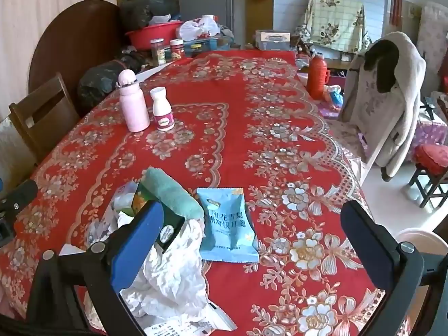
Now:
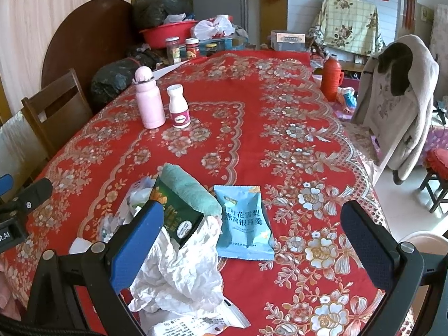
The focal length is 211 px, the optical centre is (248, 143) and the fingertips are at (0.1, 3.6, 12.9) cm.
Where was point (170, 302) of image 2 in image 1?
[156, 306]
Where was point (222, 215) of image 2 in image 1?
[205, 218]
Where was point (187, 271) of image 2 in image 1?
[171, 276]
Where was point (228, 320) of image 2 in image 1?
[214, 323]
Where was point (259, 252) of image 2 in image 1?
[243, 255]
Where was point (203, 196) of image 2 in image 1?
[185, 200]
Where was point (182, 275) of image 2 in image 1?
[167, 279]
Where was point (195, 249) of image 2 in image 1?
[179, 253]
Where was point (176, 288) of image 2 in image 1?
[161, 292]
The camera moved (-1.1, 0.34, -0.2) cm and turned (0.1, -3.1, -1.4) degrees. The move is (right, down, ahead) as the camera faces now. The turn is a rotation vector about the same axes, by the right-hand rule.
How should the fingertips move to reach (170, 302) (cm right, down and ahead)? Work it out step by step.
Same point in image 1: (156, 306)
Lens distortion: too large to triangulate
Depth ≈ 15.7 cm
Right of the camera ≈ -7.9 cm
Down from the camera ≈ 16.2 cm
Offset = (right, down, depth) − fingertips = (-7.9, 16.2, 15.7) − (0.1, 3.6, 12.9) = (-8.0, 12.6, 2.8) cm
Between the fingers? no
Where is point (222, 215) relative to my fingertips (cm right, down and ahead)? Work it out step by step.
Same point in image 1: (205, 218)
Lens distortion: small
Without the rotation = (205, 218) rotated by (-0.1, 3.1, 1.4) degrees = (215, 217)
Shift in x = 215 − 222 = -7 px, too small to triangulate
Depth ≈ 28.9 cm
Right of the camera ≈ -3.7 cm
Down from the camera ≈ 10.4 cm
Offset = (right, down, depth) − fingertips = (-3.7, 10.4, 28.9) − (0.1, 3.6, 12.9) = (-3.8, 6.8, 16.0) cm
Between the fingers? no
